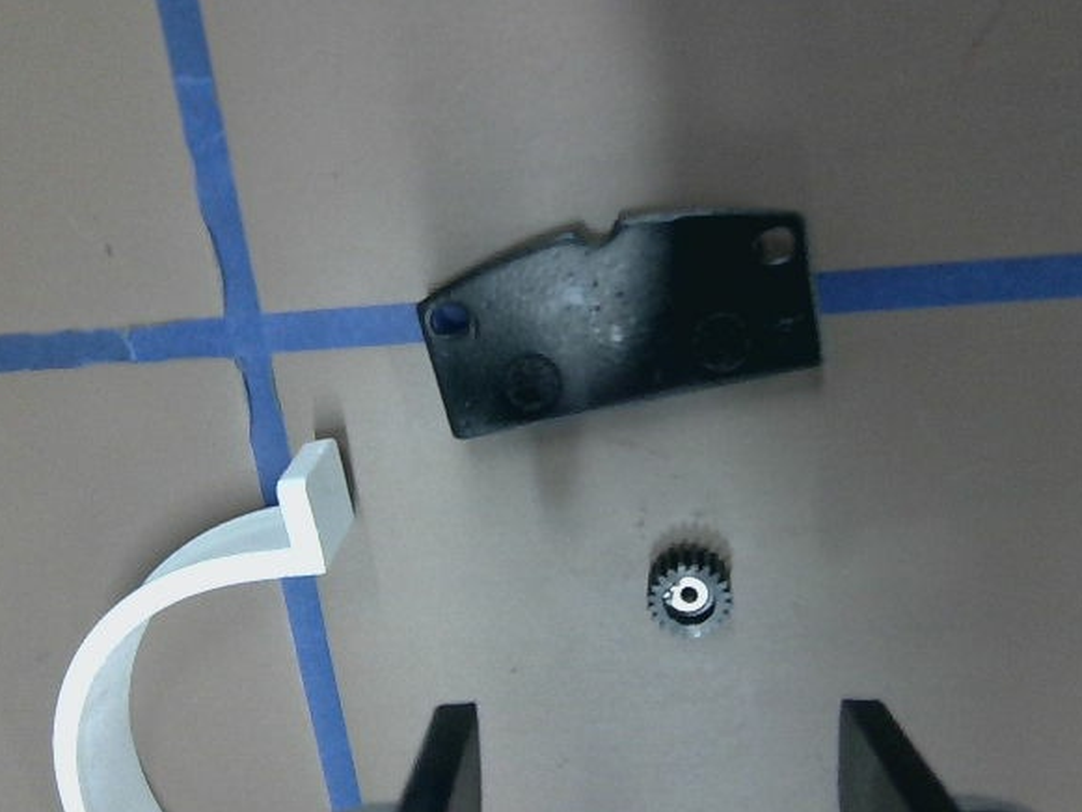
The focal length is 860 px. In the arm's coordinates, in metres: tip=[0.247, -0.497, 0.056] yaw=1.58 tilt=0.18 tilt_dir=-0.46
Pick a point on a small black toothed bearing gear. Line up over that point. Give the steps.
Small black toothed bearing gear: at (689, 600)
Going straight down, the gripper lands at: (659, 590)
Gap right in the image ≈ 0.008 m
Gap up in the image ≈ -0.004 m
Image right, in the arm's axes = (cos(yaw), sin(yaw)) = (cos(1.58), sin(1.58)) = (-0.009, 1.000)
Image up, in the arm's axes = (-sin(yaw), cos(yaw)) = (-1.000, -0.009)
Move = gap right × image right + gap up × image up = 0.008 × (-0.009, 1.000) + (-0.004) × (-1.000, -0.009) = (0.004, 0.008) m
Target = tip + move = (0.247, -0.497) + (0.004, 0.008) = (0.251, -0.489) m
Length of the move = √(0.004² + 0.008²) = 0.009 m
Already lined up (within 0.02 m)? 0.009 < 0.02, so yes
